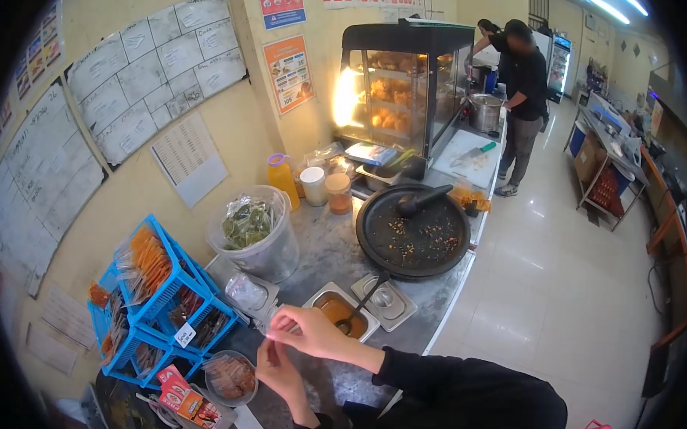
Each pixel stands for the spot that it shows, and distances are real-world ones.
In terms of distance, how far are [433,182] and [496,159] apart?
40.4cm

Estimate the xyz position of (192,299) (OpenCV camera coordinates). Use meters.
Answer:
(-0.382, 0.213, 0.476)

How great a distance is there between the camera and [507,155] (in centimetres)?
177.3

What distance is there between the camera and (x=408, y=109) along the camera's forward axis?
2.651 feet

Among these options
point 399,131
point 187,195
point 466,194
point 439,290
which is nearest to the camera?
point 439,290

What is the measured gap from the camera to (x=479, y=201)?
2.689 ft

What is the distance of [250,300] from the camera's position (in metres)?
0.586

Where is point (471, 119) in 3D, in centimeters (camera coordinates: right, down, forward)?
(82.4, -61.5, 127.2)

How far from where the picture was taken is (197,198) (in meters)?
0.752

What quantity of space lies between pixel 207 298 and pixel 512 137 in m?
2.249

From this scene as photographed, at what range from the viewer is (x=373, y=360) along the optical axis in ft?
1.033

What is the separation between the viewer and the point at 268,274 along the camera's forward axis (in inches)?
26.98

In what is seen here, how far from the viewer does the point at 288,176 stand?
822 mm

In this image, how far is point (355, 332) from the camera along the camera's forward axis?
1.828 feet

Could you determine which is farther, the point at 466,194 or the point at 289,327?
the point at 466,194

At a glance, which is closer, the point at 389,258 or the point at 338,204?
the point at 389,258

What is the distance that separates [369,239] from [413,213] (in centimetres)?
19.6

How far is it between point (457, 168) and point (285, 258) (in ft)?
2.736

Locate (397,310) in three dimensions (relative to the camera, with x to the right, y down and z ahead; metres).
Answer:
(0.150, 0.267, 0.606)

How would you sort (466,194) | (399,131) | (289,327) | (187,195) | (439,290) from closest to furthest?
(289,327), (439,290), (187,195), (466,194), (399,131)

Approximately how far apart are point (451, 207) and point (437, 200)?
0.060 meters

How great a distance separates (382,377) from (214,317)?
504mm
